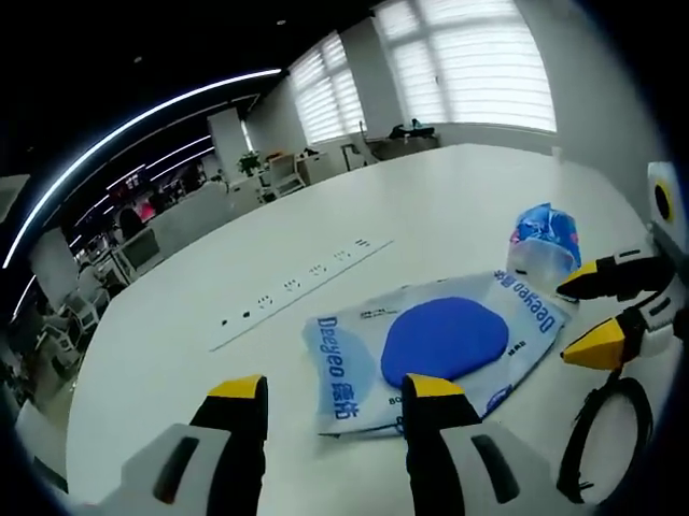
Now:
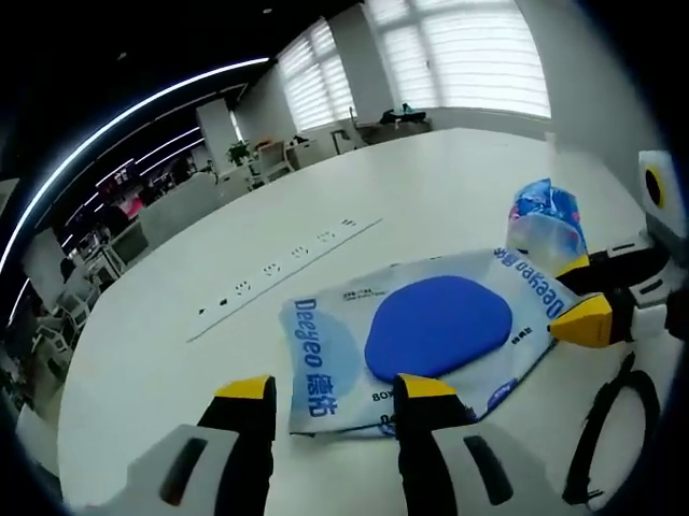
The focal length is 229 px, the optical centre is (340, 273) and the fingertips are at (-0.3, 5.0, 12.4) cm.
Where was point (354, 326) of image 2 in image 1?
[370, 341]
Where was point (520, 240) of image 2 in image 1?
[519, 262]
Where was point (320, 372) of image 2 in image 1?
[342, 381]
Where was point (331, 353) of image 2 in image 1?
[351, 364]
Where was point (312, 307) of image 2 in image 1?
[333, 325]
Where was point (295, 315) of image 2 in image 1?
[319, 331]
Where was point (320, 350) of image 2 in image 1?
[342, 363]
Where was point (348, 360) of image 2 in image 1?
[366, 371]
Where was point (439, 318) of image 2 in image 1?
[444, 335]
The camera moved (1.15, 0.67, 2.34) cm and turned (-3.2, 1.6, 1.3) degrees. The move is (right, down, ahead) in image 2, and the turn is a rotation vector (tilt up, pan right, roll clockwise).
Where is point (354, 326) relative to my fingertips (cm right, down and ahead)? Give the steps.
Match in image 1: (370, 341)
Lens distortion: too large to triangulate
Depth by eye: about 15.8 cm
Right of the camera = (x - centre x) * depth / focal length = (354 - 340) * 15.8 / 229 = 1.0 cm
Down from the camera = (y - centre y) * depth / focal length = (326 - 273) * 15.8 / 229 = 3.7 cm
Offset = (right, down, depth) - fingertips = (1.0, 3.7, 15.8) - (-0.3, 5.0, 12.4) = (1.3, -1.3, 3.4) cm
Would closing now pinch that exact spot? no
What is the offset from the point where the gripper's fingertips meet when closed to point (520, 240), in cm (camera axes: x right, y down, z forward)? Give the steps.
Match in image 1: (519, 262)
Lens distortion: too large to triangulate
Depth by eye: about 17.5 cm
Right of the camera: about 18.2 cm
Down from the camera: about -3.4 cm
Offset = (right, down, depth) - fingertips = (18.2, -3.4, 17.5) - (-0.3, 5.0, 12.4) = (18.5, -8.4, 5.1) cm
Would closing now pinch that exact spot? no
